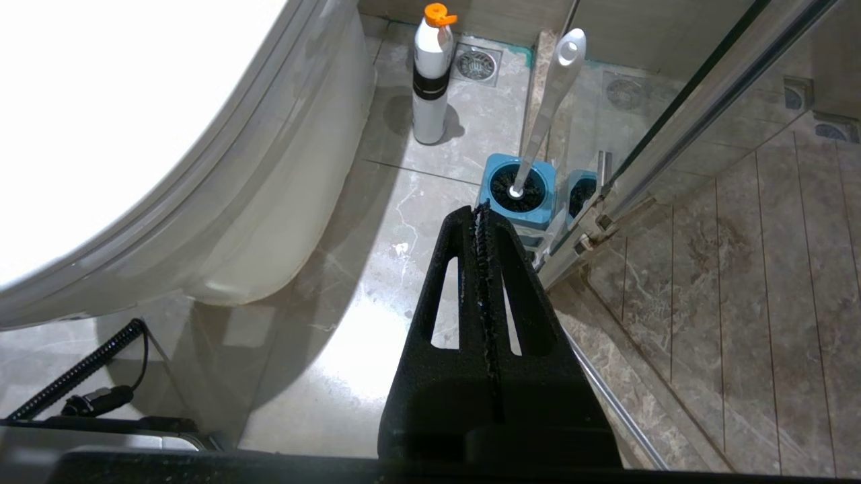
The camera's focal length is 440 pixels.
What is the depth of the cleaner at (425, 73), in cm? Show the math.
Real size: about 5.6 cm
Opposite edges: (412, 73), (450, 74)
Apparent size = sqrt((450 - 412)^2 + (74 - 73)^2) = 38 px
Distance from the camera = focal length * real size / apparent size = 440 * 5.6 / 38 = 64.8 cm
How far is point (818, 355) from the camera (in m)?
0.637
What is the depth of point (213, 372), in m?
0.632
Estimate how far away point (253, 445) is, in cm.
58.5
